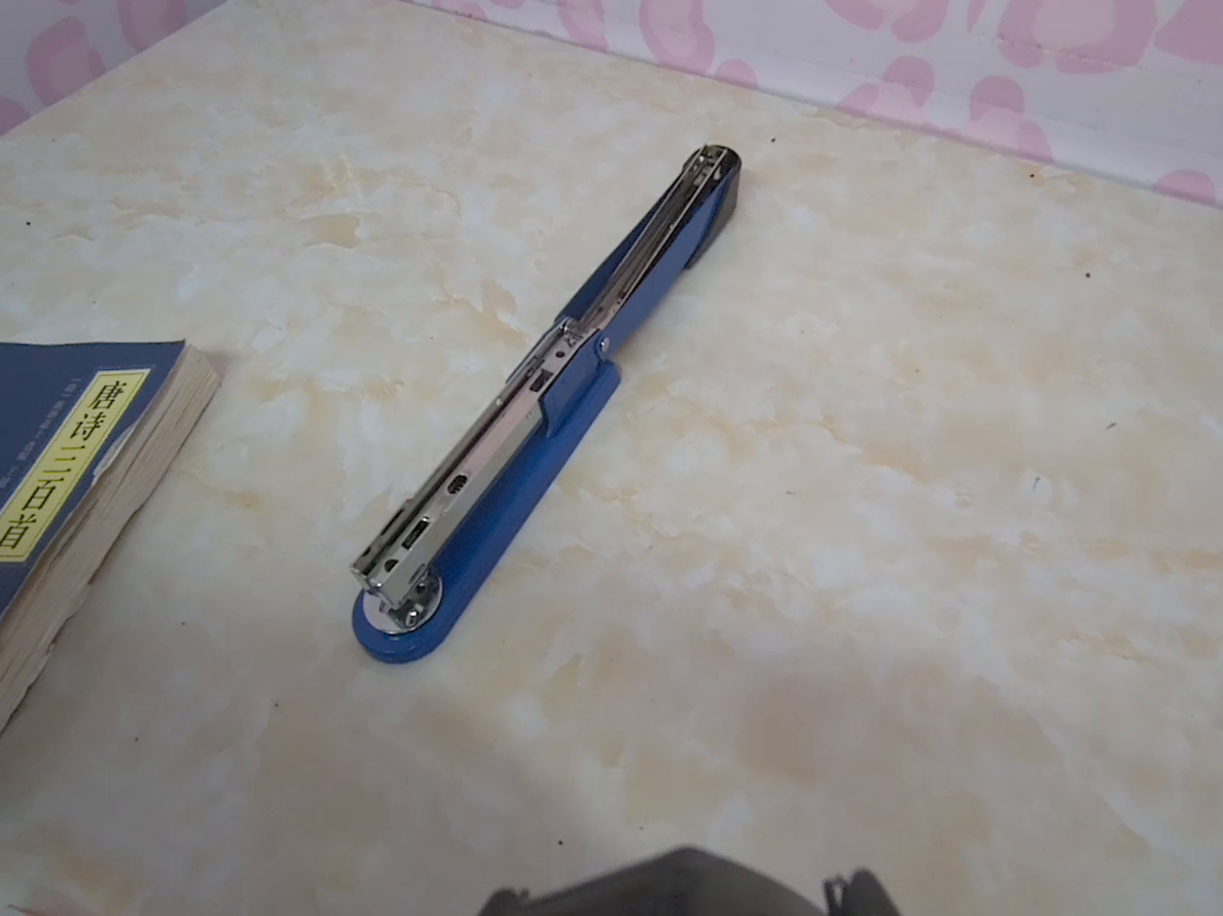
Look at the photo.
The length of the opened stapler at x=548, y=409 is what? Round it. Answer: Looks like 11 in.
